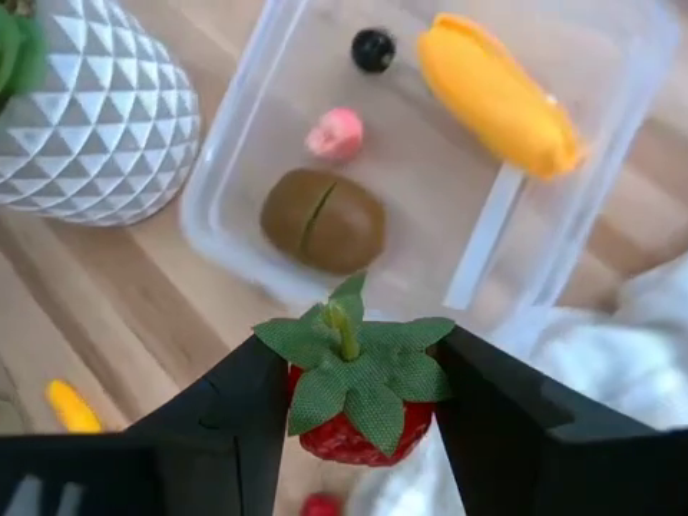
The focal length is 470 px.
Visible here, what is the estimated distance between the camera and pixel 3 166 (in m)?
0.19

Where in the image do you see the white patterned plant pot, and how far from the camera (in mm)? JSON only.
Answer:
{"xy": [82, 129], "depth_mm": 208}

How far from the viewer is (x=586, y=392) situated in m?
0.21

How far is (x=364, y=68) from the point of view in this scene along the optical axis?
0.26m

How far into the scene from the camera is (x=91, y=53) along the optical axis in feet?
0.66

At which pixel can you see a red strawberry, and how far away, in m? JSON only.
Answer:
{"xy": [356, 402], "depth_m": 0.085}

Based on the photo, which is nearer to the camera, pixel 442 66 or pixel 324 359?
pixel 324 359

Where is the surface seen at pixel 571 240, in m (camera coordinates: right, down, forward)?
(0.116, -0.009, 0.244)

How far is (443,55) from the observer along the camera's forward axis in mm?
226

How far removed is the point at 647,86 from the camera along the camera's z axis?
0.583ft

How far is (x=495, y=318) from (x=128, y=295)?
23.0cm

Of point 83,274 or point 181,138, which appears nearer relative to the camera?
point 181,138

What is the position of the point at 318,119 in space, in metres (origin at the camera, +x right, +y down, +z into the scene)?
(-0.015, -0.083, 0.280)

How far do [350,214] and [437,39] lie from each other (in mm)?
95

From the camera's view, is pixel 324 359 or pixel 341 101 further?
pixel 341 101

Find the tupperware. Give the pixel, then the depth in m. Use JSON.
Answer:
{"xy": [283, 116], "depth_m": 0.286}

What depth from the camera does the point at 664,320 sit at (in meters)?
0.20

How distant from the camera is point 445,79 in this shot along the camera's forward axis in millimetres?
229

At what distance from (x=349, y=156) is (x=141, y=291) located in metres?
0.16

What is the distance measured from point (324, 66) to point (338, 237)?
0.394ft

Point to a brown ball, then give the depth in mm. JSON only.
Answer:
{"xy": [323, 220], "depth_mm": 226}
